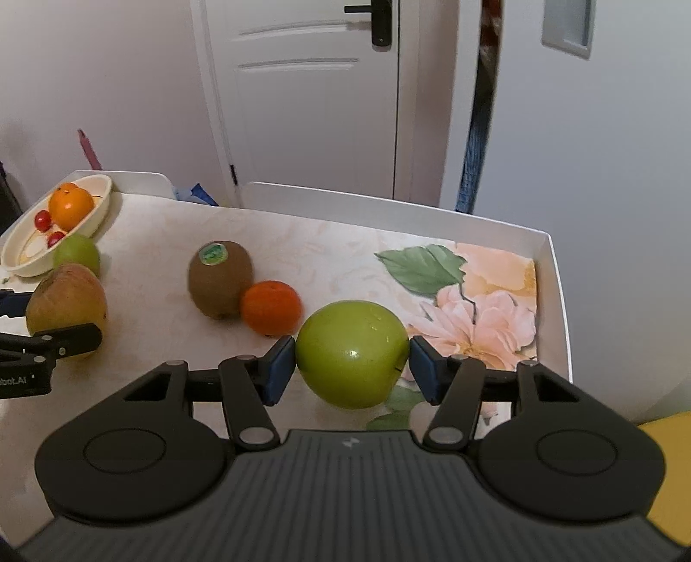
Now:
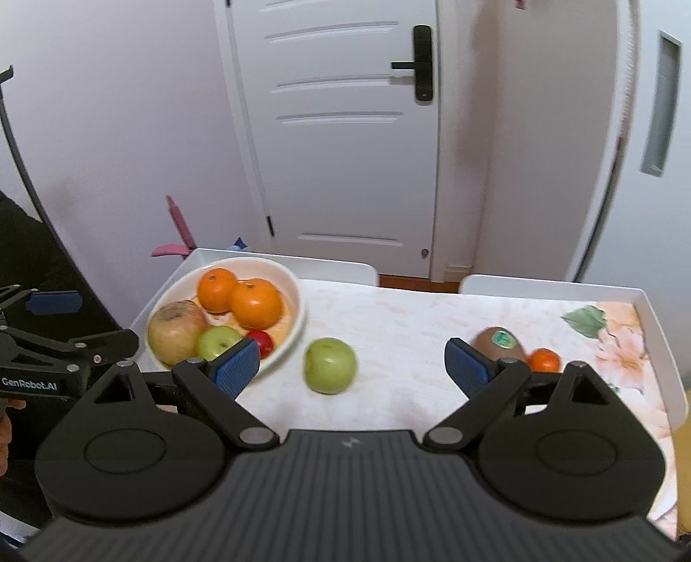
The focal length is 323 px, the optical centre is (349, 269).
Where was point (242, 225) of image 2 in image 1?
[203, 172]
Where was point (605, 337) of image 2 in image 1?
[451, 300]
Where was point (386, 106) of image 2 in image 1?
[342, 52]
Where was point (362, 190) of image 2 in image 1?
[319, 140]
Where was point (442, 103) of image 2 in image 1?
[401, 47]
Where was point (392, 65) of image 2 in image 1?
[346, 9]
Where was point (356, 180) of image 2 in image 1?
[312, 129]
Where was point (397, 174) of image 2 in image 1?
[354, 124]
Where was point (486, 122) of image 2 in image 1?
[450, 70]
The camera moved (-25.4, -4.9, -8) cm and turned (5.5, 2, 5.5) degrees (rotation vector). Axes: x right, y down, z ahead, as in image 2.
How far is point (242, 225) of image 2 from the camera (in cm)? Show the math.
Same point in image 1: (203, 172)
Lens distortion: too large to triangulate
Depth by eye ≈ 138.8 cm
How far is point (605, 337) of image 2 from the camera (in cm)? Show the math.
Same point in image 1: (451, 300)
Lens distortion: too large to triangulate
Depth by eye ≈ 30.4 cm
